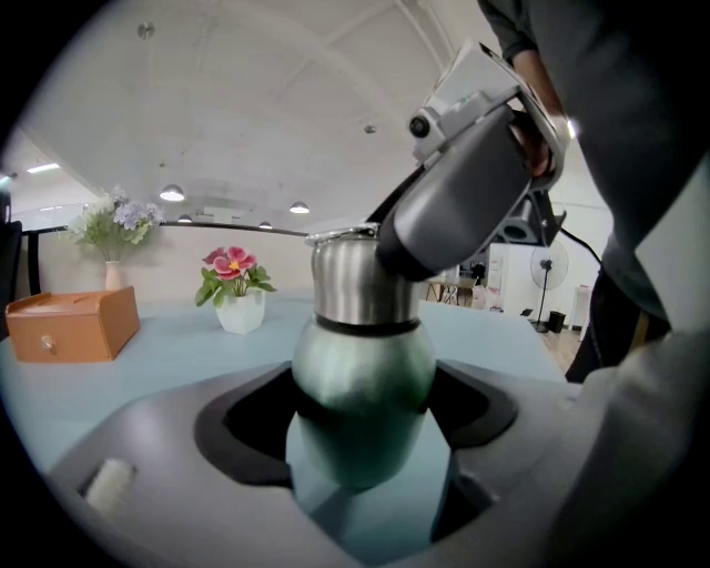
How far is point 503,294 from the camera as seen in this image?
2.471 metres

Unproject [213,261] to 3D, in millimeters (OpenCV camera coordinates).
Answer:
(-233, -36, 224)

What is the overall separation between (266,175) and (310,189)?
1288 mm

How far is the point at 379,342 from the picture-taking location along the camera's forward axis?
7.5cm

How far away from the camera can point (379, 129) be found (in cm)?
247.8

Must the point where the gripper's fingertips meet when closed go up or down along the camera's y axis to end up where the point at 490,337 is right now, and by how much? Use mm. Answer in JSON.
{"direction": "down", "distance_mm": 58}

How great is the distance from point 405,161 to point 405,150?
25.1 centimetres

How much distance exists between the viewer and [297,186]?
4212 mm

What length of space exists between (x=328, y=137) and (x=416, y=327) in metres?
3.884

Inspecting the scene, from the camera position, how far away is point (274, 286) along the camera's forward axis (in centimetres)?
67.8

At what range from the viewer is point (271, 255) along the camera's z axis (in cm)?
64.5

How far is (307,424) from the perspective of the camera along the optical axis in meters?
0.085

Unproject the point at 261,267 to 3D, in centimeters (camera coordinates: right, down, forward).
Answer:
(-17.5, -2.8, 28.4)

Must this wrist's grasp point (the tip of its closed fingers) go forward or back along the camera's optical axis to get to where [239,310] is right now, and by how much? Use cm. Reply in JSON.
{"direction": "forward", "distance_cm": 13.3}

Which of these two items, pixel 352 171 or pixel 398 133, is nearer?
pixel 398 133

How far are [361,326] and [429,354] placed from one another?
46 mm

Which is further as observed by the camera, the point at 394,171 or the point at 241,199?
the point at 241,199

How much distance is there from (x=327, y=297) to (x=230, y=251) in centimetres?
24.6

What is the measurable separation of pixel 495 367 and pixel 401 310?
0.743 ft

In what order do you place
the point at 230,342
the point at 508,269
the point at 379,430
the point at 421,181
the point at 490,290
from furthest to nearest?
the point at 490,290 > the point at 508,269 > the point at 230,342 > the point at 379,430 > the point at 421,181

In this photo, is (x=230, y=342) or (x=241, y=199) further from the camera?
(x=241, y=199)

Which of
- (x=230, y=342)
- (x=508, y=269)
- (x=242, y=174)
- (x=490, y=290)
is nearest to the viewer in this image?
(x=230, y=342)

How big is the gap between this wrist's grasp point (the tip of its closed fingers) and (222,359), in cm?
20.3

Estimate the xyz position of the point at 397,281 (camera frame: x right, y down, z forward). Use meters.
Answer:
(0.019, -0.001, 0.074)

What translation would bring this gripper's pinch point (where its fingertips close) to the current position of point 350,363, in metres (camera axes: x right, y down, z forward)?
(-0.011, -0.016, -0.036)

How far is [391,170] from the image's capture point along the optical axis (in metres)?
3.434

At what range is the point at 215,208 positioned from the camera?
4.061 m
